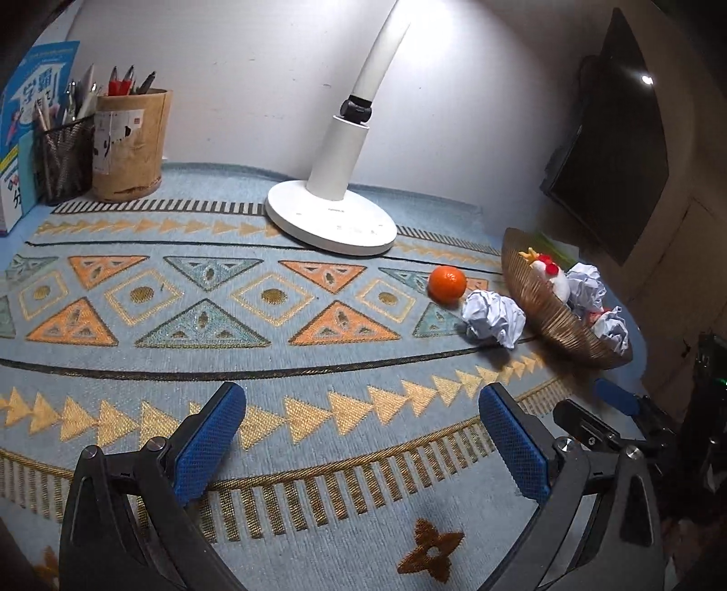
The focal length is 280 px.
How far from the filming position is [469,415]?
18.0 cm

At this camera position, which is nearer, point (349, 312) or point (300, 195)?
point (349, 312)

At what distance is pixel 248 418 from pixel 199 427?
5.6 centimetres

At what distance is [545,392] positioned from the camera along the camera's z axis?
231mm

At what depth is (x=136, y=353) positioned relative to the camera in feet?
0.398

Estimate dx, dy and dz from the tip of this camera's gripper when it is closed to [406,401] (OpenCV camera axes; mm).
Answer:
(31, 29, 42)

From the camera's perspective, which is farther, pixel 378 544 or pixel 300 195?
pixel 300 195

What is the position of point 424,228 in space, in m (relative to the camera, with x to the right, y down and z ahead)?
(0.101, -0.119, 0.421)

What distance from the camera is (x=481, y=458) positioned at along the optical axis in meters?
0.155

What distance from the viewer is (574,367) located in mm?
295

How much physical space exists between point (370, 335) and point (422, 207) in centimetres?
33.3

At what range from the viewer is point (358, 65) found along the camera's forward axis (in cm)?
26.7

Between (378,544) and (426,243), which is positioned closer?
(378,544)

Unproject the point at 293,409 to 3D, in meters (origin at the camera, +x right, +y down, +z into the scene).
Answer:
(-0.036, 0.057, 0.141)

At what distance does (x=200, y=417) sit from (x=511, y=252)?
33.9 centimetres

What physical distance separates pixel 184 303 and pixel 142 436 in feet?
0.311

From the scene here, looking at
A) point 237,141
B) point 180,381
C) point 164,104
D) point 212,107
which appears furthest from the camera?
point 237,141

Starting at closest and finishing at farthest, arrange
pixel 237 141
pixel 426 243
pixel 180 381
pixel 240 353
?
pixel 180 381
pixel 240 353
pixel 237 141
pixel 426 243

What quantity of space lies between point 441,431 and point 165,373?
0.171 m

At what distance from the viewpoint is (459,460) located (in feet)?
0.491

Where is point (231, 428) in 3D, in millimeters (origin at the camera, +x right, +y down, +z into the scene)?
(-52, 50, 95)

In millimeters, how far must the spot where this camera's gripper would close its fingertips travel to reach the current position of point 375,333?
81

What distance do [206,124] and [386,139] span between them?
0.841ft

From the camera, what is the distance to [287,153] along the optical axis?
333mm

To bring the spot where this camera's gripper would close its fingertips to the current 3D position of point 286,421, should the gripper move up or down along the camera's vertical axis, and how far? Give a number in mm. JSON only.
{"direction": "down", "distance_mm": 27}

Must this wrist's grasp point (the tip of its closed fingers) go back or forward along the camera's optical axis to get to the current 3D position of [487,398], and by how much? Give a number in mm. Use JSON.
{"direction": "back", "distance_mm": 31}

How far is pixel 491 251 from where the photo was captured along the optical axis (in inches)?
19.01
